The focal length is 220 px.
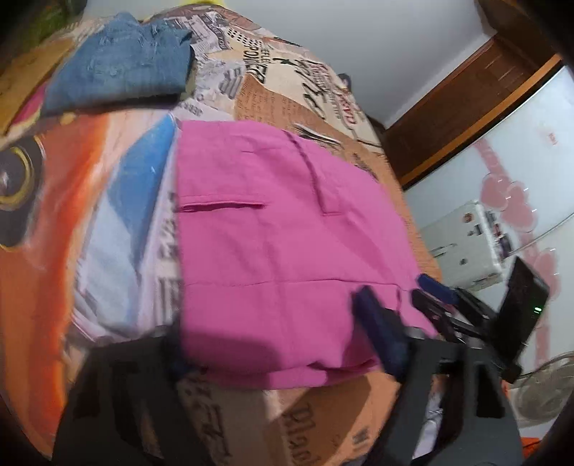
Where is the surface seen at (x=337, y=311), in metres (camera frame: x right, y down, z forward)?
(0.025, 0.041, 0.106)

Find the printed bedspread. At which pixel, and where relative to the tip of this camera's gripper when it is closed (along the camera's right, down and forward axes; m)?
(107,200), offset (-0.129, -0.057, -0.013)

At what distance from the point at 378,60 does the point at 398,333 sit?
210.0 cm

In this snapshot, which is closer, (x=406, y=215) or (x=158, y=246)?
(x=158, y=246)

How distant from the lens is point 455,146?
3.181 feet

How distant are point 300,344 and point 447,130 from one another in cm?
225.5

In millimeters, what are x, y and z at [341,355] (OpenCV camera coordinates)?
(28, 66, 100)

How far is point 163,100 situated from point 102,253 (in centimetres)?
24.5

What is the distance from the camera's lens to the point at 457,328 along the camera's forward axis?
143mm

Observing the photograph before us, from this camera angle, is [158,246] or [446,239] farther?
[446,239]

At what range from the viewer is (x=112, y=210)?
0.12m

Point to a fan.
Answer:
(545, 387)

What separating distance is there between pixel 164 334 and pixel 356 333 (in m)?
0.09

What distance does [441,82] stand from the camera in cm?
142.2

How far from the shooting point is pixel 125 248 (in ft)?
0.35

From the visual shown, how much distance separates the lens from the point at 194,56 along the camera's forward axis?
0.29 m

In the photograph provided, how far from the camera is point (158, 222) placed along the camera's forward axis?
0.407ft

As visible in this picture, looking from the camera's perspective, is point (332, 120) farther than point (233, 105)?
Yes

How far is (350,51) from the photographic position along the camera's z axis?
1262 mm
